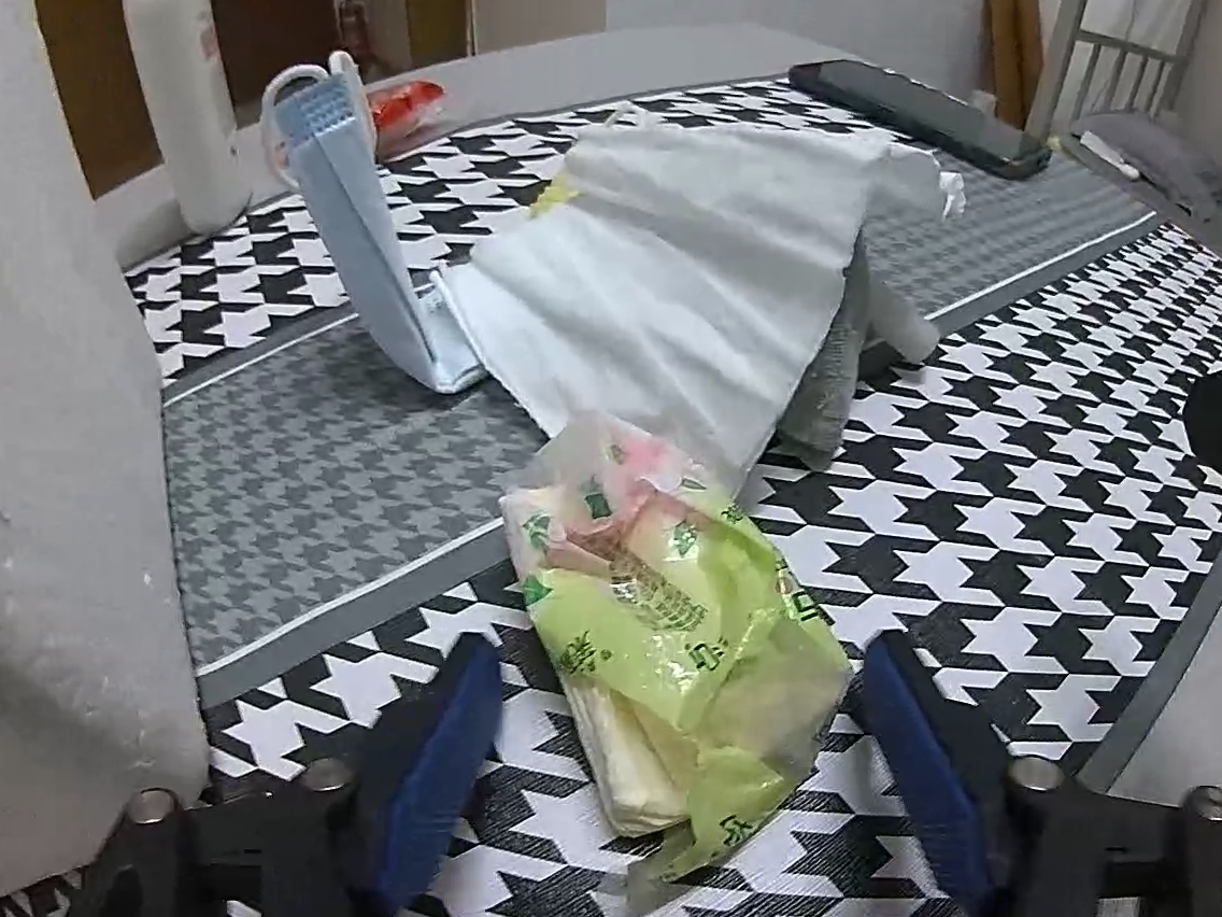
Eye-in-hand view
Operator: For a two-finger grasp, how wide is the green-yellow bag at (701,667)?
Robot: ~4.3 cm
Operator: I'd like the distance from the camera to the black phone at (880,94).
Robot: ~34.4 cm
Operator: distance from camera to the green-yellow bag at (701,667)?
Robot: ~9.8 cm
